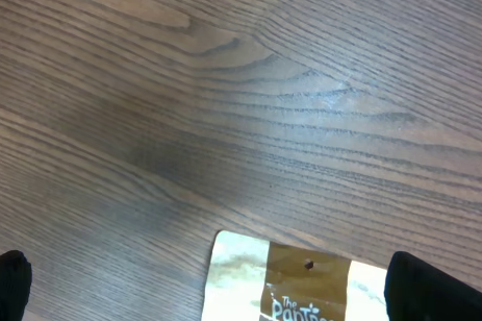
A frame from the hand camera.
I'd like to know the vertical offset, gripper frame, from my fingers' line to the packet. Down by 15.7 centimeters.
Does the packet appear on the left or right relative to the tool tip? Right.
how much further does the gripper need to advance to be level with the packet 13.2 centimeters.
